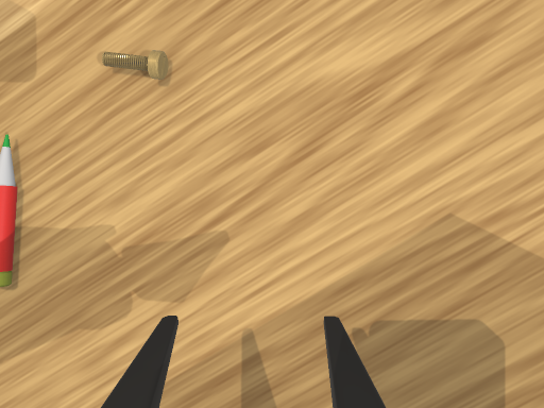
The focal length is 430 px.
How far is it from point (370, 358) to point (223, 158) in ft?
0.430

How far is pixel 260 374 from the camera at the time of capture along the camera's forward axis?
232 millimetres

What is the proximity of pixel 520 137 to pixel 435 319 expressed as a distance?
100 mm

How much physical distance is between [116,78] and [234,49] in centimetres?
7.1

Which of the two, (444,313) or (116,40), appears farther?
(116,40)

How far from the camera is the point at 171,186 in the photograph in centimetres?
24.3

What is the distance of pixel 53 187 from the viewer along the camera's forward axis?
254 millimetres

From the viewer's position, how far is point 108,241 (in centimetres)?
24.7

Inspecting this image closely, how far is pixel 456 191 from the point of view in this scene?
22.0cm

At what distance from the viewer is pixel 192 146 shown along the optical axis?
0.242 meters

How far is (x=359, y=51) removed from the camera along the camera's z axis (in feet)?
0.752

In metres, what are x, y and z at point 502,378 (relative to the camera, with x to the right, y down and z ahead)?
(0.114, 0.086, 0.214)

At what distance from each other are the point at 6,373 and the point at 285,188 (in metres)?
0.197

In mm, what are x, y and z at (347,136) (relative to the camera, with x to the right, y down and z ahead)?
(40, -36, 229)

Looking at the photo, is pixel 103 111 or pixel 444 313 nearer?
pixel 444 313

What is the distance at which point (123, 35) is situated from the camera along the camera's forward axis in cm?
25.0

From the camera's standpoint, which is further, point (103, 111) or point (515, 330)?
point (103, 111)
